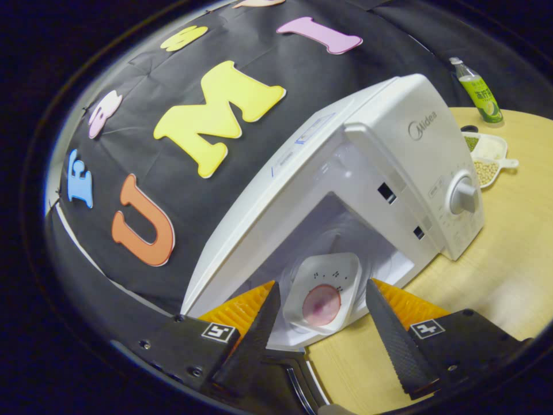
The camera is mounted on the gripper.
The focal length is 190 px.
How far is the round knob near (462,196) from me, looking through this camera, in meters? about 0.095 meters
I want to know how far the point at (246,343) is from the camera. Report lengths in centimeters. about 6.7 centimeters
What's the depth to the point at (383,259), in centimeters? about 23.2 centimeters
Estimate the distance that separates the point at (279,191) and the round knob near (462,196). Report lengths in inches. about 6.2 inches
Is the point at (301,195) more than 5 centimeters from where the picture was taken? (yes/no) yes
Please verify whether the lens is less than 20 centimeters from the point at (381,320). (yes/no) yes
